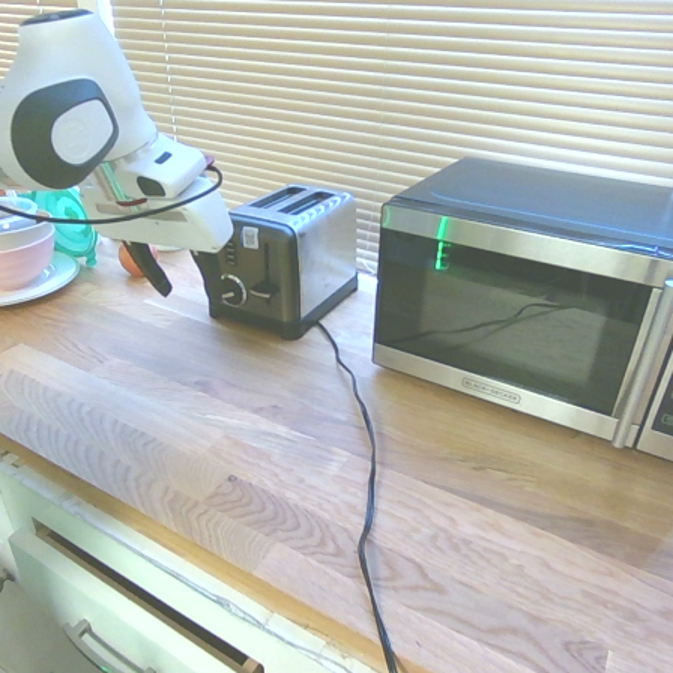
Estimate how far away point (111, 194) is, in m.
0.622
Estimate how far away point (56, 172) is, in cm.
51.1
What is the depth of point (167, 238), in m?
0.675
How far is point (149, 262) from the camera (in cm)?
74.6
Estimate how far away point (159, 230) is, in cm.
67.2
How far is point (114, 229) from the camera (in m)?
0.711
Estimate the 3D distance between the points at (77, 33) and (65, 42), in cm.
1.4
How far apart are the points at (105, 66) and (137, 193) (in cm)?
12.1
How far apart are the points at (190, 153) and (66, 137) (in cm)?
13.8
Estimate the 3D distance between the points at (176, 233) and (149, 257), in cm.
10.0
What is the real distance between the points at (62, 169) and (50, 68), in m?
0.086
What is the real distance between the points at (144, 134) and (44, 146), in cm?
12.7
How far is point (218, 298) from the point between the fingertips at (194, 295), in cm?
4.9
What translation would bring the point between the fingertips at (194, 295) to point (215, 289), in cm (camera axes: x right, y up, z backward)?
3.5, 0.4, 4.5
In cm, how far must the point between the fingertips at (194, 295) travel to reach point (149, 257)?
7.3
